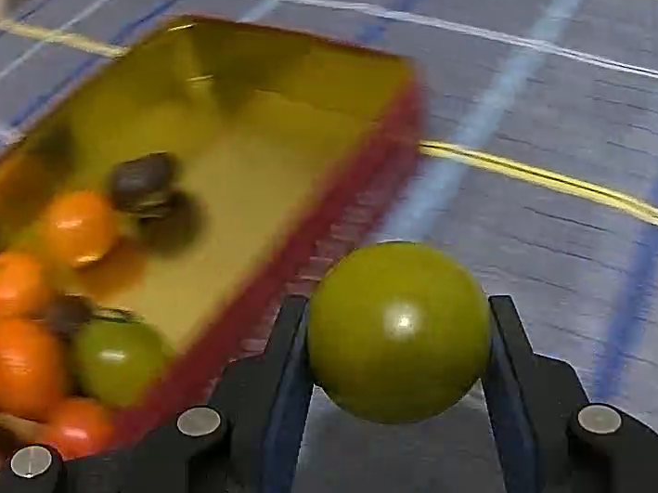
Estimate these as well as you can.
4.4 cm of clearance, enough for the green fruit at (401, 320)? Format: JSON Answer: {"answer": true}
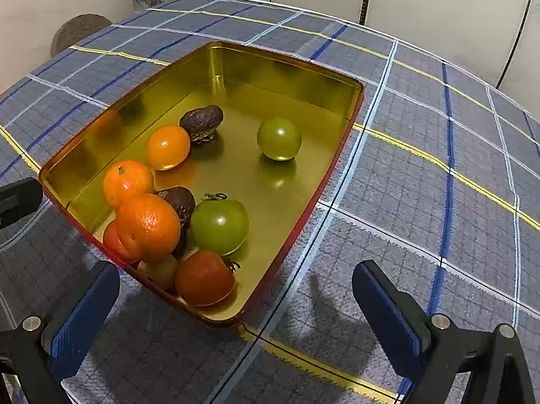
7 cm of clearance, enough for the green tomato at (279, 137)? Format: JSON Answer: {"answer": true}
